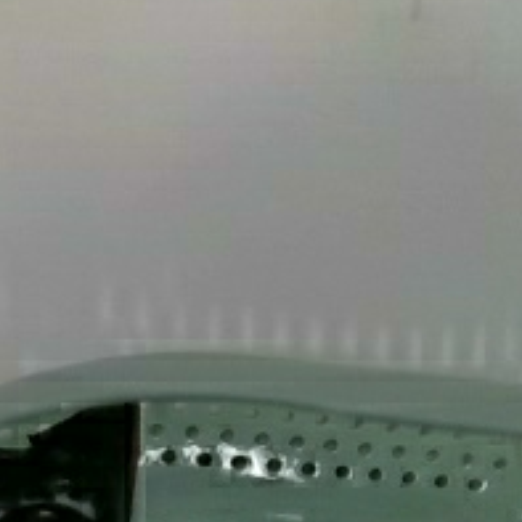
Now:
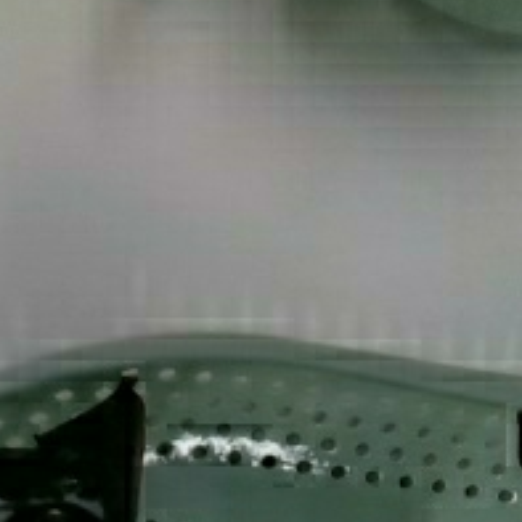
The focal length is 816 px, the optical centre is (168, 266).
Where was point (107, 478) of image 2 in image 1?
on the gripper
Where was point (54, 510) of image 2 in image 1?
on the gripper
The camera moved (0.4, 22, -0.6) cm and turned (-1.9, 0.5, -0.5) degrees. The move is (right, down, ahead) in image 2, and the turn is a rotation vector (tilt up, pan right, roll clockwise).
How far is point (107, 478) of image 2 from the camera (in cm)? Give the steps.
Same point in image 1: it moves with the camera, so can't triangulate
Depth by eye ≈ 11.7 cm
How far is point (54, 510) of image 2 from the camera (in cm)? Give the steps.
Same point in image 1: it moves with the camera, so can't triangulate
Depth by eye ≈ 10.3 cm
